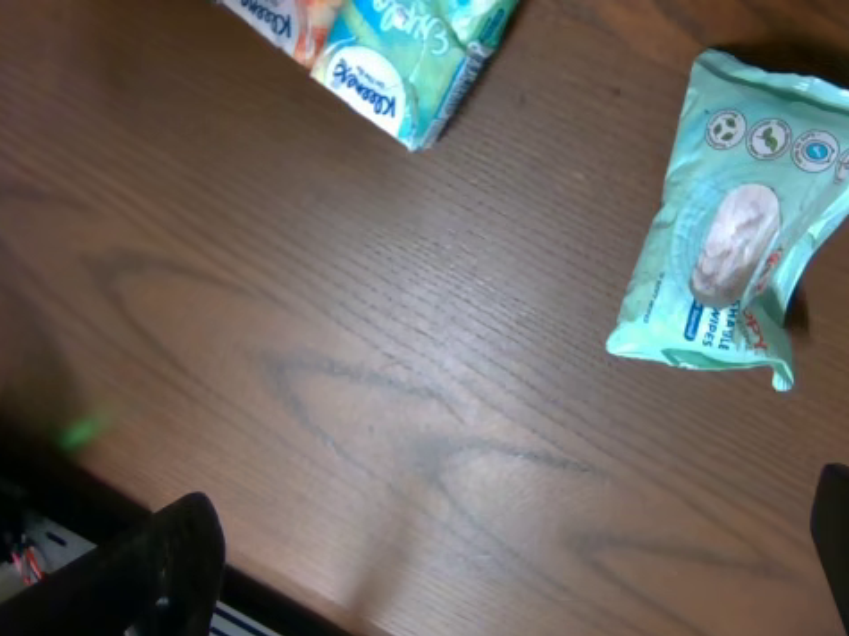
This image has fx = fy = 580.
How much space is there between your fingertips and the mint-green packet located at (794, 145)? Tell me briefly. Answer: It measures 6.6 inches.
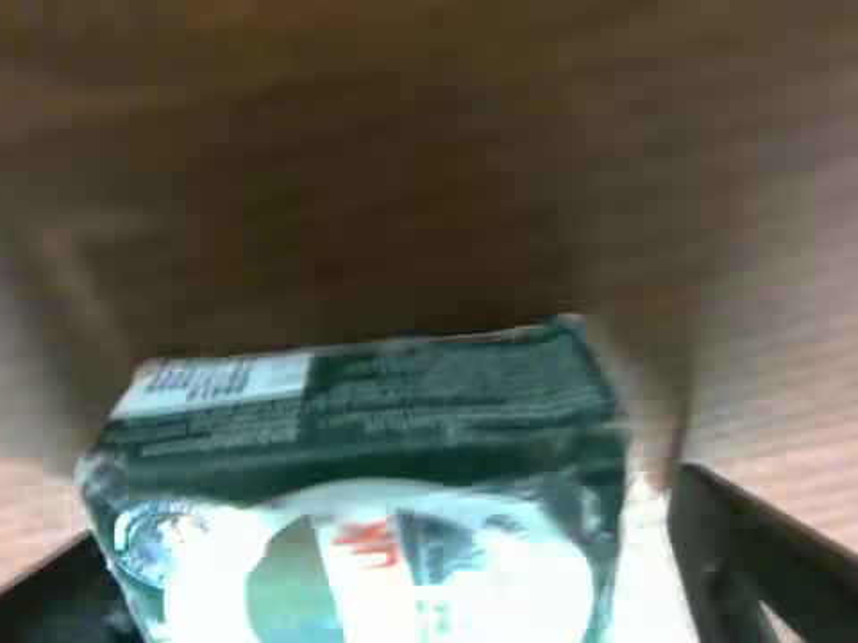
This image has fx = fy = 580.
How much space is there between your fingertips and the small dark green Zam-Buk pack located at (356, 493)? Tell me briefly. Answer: It measures 1.5 inches.
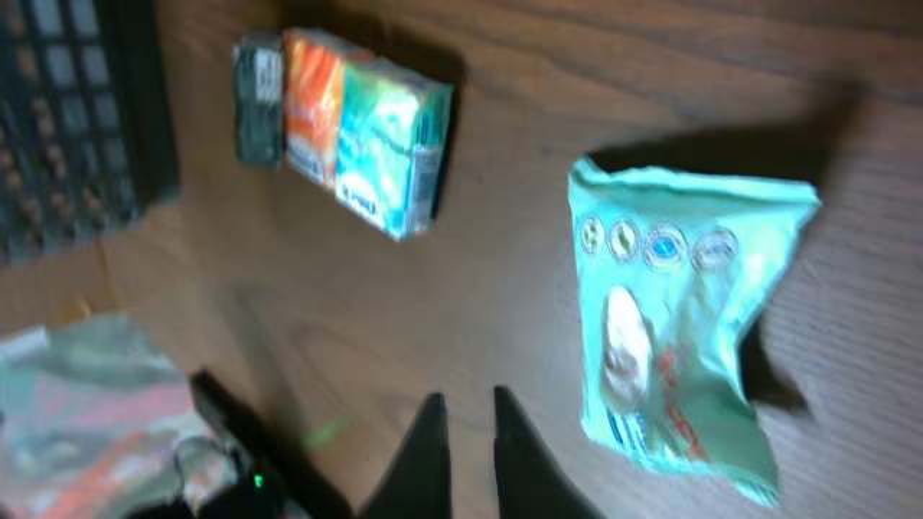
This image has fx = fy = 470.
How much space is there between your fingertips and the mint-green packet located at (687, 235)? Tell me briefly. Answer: It measures 3.5 inches.
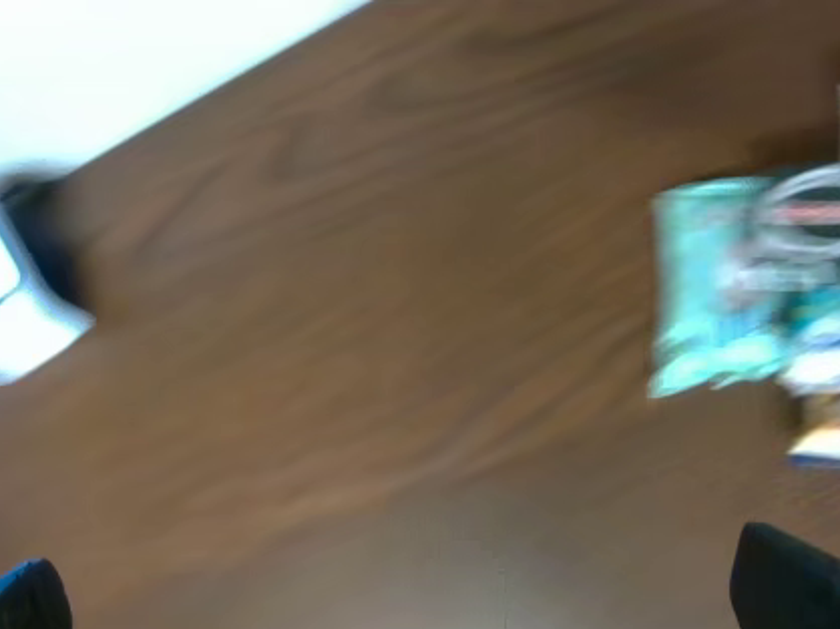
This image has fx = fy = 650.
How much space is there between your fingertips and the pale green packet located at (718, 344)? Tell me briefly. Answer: It measures 12.6 inches.
